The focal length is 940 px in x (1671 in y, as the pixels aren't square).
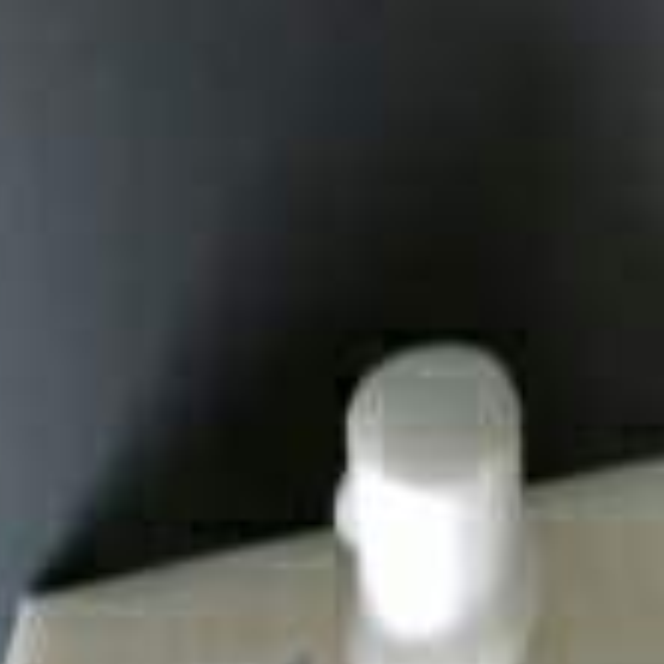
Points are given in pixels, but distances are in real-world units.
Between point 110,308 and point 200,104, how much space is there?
0.070 feet

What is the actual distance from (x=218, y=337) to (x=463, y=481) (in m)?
0.048

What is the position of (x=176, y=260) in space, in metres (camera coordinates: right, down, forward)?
(-0.022, -0.006, 0.135)

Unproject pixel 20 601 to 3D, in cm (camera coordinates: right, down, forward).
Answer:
(-4.6, 2.2, 14.7)

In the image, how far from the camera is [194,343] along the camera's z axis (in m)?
0.138

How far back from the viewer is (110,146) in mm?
130

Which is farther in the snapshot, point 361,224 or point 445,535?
point 361,224

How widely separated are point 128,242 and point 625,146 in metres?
0.071

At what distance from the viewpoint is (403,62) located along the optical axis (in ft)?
0.422

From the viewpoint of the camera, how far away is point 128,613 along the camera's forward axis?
142 mm

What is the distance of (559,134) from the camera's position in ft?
0.432

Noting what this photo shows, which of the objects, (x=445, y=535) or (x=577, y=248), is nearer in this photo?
(x=445, y=535)

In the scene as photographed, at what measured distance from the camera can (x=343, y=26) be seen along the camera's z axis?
0.418 feet

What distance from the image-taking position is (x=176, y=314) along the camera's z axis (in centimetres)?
13.7

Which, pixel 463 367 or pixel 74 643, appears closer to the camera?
pixel 463 367

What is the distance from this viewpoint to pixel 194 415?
5.53 inches

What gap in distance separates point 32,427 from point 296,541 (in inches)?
1.54

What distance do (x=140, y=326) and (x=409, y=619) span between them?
2.01 inches

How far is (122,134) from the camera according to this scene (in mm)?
130

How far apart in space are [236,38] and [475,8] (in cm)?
3.3

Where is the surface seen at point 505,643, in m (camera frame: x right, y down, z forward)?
(0.019, 0.019, 0.105)
